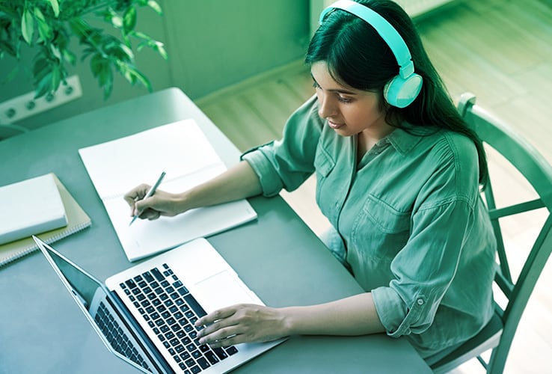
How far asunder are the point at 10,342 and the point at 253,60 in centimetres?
190

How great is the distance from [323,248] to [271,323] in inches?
9.0

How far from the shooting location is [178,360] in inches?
44.2

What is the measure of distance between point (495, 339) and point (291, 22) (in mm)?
1798

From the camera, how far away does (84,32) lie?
5.90ft

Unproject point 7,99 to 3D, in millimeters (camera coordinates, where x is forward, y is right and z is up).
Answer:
(2273, -952, 312)

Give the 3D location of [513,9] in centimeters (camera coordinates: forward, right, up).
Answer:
(320, 119, 89)

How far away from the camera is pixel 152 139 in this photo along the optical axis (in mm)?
1569

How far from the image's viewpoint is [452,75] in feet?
9.48

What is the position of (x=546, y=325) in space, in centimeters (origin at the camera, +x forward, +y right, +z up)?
(201, 85, -44)

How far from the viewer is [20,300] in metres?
1.24

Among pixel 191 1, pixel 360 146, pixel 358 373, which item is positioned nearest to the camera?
pixel 358 373

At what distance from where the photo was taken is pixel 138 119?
1.63 m

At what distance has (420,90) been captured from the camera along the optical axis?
1.17m

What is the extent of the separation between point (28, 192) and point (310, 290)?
2.15ft

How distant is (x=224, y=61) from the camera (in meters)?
2.75

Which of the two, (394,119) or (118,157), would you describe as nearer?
(394,119)

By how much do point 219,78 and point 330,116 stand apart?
1.65m

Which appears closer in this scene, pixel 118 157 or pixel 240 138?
pixel 118 157

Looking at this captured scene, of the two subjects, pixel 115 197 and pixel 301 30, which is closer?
pixel 115 197

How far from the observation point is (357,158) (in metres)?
1.35

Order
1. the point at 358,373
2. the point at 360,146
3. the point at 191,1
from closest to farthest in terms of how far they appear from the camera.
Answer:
the point at 358,373 < the point at 360,146 < the point at 191,1

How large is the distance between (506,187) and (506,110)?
467 millimetres
